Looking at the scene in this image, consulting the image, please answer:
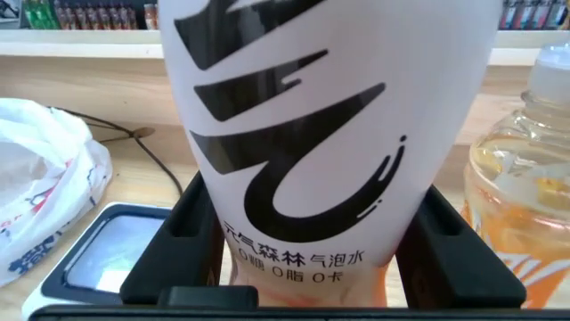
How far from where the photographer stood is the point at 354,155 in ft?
0.196

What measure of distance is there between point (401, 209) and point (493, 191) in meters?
0.107

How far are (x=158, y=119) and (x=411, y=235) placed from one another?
1.969ft

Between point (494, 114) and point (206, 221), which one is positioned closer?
point (206, 221)

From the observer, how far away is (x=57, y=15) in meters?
1.900

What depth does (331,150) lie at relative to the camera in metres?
0.059

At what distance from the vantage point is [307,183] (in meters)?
0.064

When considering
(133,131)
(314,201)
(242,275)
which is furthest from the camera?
(133,131)

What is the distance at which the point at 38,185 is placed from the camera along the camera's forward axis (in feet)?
1.411

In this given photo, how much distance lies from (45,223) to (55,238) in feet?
0.091

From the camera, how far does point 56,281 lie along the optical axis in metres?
0.215

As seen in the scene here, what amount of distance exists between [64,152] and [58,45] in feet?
0.580

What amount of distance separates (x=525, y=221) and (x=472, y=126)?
36.5 centimetres

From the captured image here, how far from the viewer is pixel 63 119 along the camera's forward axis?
41.0cm

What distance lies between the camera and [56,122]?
1.327 feet

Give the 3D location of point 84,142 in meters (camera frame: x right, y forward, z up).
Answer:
(-0.269, 0.385, 0.028)

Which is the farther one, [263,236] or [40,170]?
[40,170]

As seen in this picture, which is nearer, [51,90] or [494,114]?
[494,114]

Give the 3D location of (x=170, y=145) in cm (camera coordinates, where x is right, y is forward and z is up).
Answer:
(-20.7, 52.3, 3.0)

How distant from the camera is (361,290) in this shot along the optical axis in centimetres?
8.7

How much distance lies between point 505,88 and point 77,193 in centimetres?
57.5

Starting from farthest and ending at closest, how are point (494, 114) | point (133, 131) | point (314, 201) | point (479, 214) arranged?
point (133, 131) > point (494, 114) > point (479, 214) > point (314, 201)

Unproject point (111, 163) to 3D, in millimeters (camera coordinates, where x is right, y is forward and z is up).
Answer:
(-291, 484, -2)
